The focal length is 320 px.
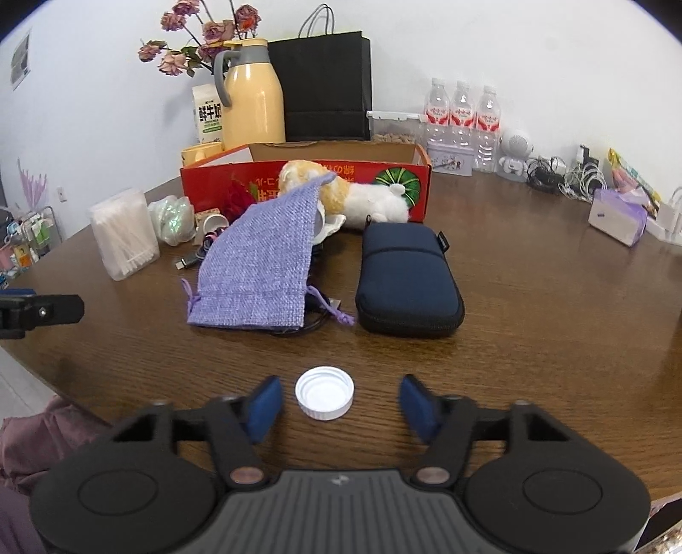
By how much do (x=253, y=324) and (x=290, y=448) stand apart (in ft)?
0.293

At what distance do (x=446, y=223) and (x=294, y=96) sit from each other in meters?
0.531

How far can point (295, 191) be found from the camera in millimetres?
229

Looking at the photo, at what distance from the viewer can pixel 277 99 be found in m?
0.556

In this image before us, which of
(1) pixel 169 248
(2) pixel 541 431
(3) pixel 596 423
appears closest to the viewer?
(2) pixel 541 431

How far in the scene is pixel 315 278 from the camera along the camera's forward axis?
266mm

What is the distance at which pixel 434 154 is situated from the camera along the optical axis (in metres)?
0.610

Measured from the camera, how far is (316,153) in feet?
1.765

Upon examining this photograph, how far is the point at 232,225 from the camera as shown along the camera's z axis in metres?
0.249

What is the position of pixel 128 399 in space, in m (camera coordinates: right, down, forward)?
(-0.132, 0.057, 0.159)

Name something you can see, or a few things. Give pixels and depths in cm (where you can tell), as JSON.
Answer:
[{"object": "tissue pack", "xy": [618, 215]}, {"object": "clear cotton-swab box", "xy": [123, 232]}, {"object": "plush toy", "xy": [362, 198], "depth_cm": 30.3}, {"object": "white bottle cap", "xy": [325, 393], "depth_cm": 15.8}, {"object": "dark blue zip case", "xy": [405, 281], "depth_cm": 20.9}, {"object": "red cardboard box", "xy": [204, 183], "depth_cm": 37.2}]

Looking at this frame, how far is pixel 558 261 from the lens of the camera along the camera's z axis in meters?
0.302

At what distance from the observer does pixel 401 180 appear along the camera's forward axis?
336mm

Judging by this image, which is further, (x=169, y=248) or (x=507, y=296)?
(x=169, y=248)

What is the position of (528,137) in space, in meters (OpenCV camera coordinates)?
(0.447, -0.406, 0.583)

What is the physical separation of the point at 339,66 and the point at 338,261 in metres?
0.564

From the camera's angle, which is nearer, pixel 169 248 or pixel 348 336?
pixel 348 336

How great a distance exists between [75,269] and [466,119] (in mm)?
813
